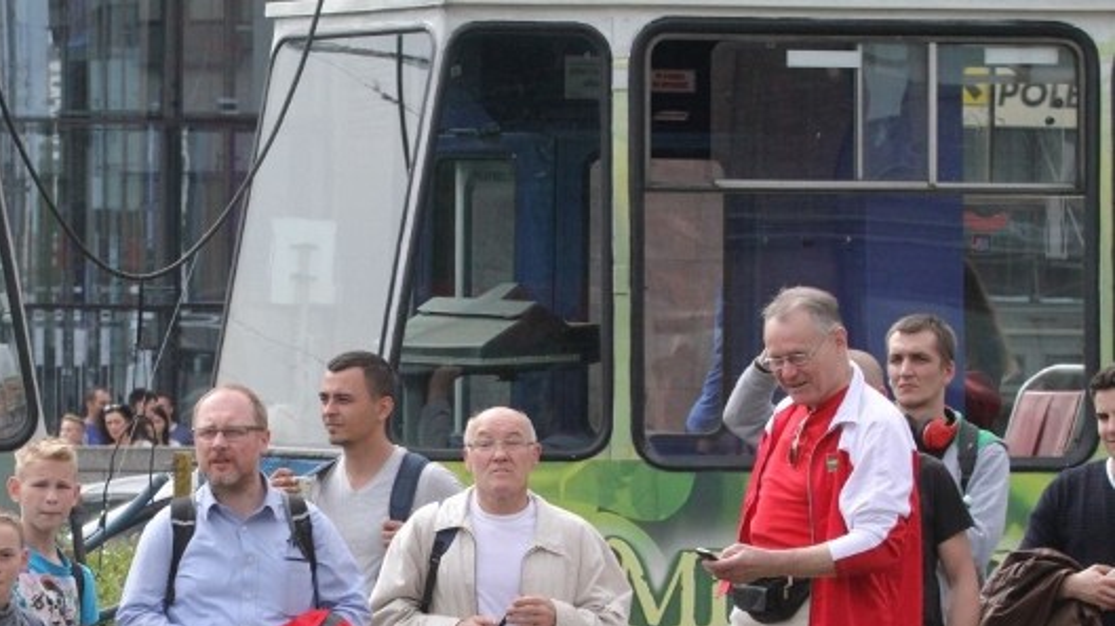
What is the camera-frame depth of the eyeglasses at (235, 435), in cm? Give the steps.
Edge pixels: (192, 434), (267, 434)
True span across the view ≈ 21.1 cm
Span in the image = 267 - 192 = 75 px
Focal length ≈ 5730 px
Depth = focal length × true span / span in the image = 5730 × 21.1 / 75 = 1612.0 cm
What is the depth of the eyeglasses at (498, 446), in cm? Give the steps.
Edge pixels: (466, 445), (539, 446)
True span across the view ≈ 21.1 cm
Span in the image = √((539 - 466)² + (446 - 445)²) = 73 px
Depth = focal length × true span / span in the image = 5730 × 21.1 / 73 = 1656.2 cm
